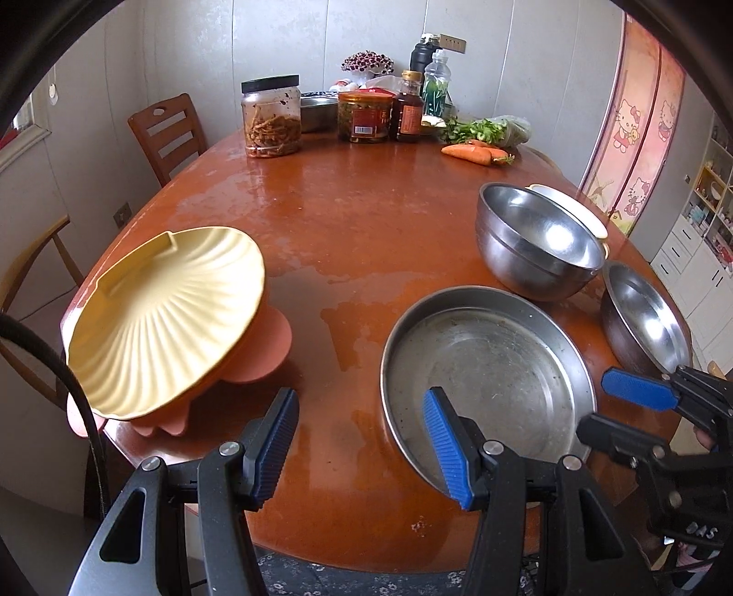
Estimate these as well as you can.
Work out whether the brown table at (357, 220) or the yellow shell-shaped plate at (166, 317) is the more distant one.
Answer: The brown table.
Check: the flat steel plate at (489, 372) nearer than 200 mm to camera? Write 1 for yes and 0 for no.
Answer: 1
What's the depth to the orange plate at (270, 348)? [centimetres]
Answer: Approx. 13.2 cm.
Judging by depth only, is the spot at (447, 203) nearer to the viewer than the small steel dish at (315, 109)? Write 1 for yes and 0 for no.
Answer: 1
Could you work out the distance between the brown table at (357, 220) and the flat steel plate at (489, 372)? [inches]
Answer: Approx. 7.1 in.
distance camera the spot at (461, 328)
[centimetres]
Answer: Approx. 17.4 cm.
